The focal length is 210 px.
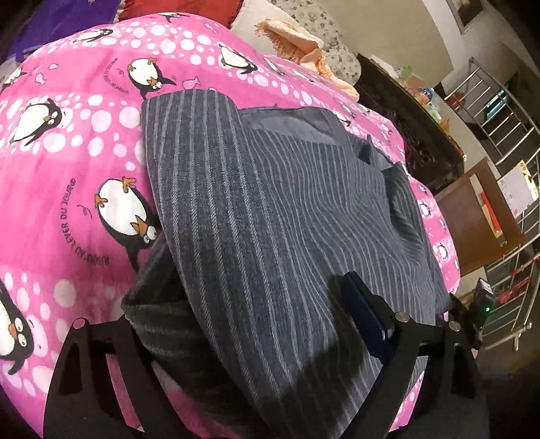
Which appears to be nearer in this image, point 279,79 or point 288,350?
point 288,350

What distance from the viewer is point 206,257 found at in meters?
0.076

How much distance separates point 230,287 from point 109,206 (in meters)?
0.082

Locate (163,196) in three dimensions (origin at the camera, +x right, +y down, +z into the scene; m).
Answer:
(-0.046, -0.011, 0.084)

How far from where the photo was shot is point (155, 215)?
0.107 meters

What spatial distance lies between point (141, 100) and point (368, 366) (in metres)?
0.239

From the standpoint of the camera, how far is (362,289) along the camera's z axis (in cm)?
9.3

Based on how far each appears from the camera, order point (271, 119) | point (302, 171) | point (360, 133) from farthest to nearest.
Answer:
1. point (360, 133)
2. point (271, 119)
3. point (302, 171)

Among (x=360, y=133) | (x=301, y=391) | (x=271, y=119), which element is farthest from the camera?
(x=360, y=133)

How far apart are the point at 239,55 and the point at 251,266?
249 mm

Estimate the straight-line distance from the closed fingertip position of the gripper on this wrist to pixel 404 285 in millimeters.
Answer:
119

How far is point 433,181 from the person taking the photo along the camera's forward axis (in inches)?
29.52

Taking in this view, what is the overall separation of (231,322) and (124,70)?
0.212m

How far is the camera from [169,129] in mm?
98

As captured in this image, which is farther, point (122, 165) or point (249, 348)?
point (122, 165)

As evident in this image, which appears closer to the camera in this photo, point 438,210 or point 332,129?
point 332,129

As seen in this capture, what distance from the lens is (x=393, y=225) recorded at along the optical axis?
23.2 cm

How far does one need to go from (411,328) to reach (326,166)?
14.3 cm

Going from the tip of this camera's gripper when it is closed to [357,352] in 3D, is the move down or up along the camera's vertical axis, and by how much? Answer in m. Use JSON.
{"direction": "down", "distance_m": 0.033}

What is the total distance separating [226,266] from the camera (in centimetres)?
7.6

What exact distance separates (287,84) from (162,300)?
0.877ft

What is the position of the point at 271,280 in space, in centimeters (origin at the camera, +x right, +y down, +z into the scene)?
(0.2, 2.3, 8.0)

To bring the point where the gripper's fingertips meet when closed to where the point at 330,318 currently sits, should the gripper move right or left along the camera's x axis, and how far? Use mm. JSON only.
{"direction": "right", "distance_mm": 31}

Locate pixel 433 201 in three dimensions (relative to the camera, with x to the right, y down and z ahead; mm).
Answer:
(563, -67, 535)

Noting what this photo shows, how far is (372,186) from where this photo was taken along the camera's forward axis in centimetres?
23.0

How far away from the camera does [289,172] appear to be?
0.460 feet

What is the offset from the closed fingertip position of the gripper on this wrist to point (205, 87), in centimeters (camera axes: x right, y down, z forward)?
(-6.1, -16.5, 3.5)
